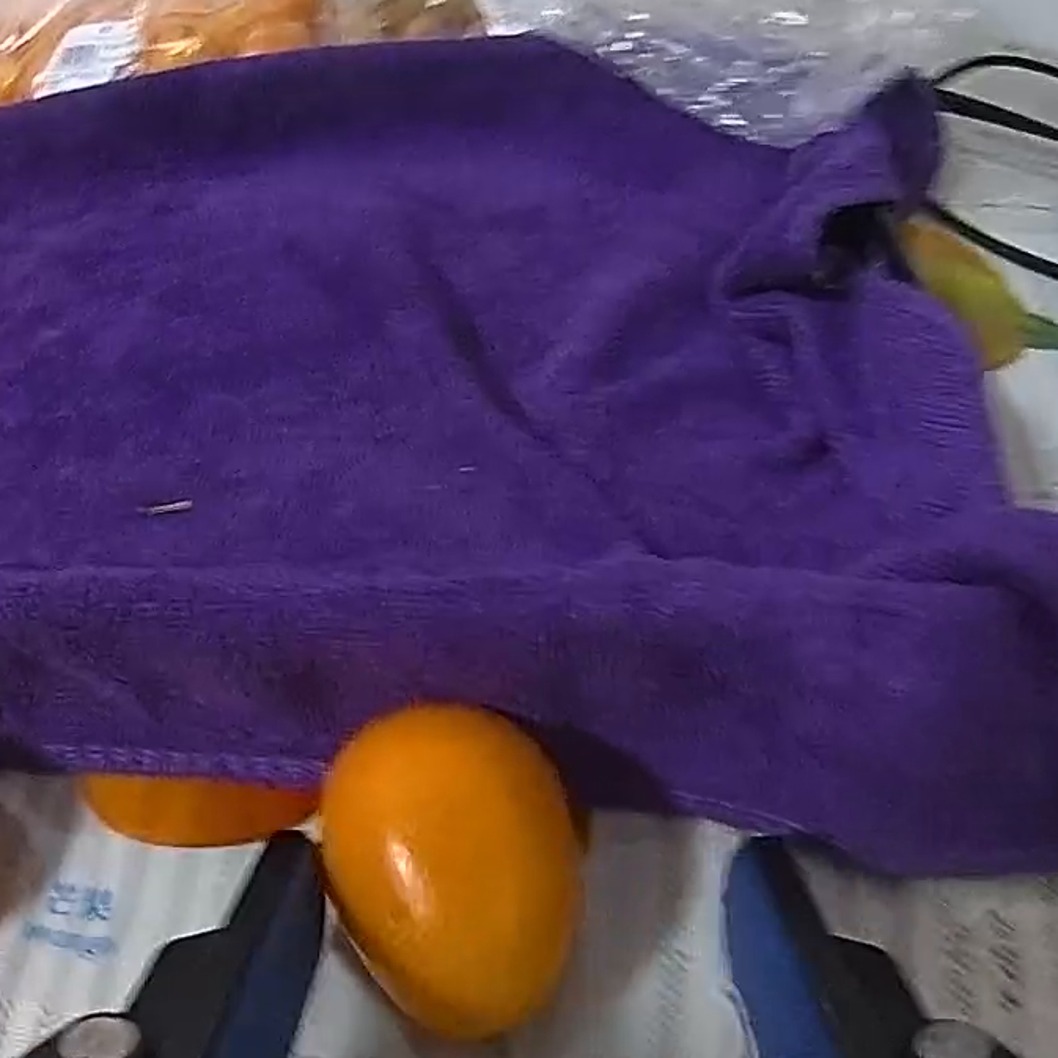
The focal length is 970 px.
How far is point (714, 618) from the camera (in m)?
0.110
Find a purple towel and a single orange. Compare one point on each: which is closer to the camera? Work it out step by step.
Purple towel: pixel (269, 418), depth ≈ 18.7 cm
Single orange: pixel (450, 870), depth ≈ 10.5 cm
Compare the depths: 10.5 < 18.7
Closer: single orange
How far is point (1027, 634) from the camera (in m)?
0.104
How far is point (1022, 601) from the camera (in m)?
0.105
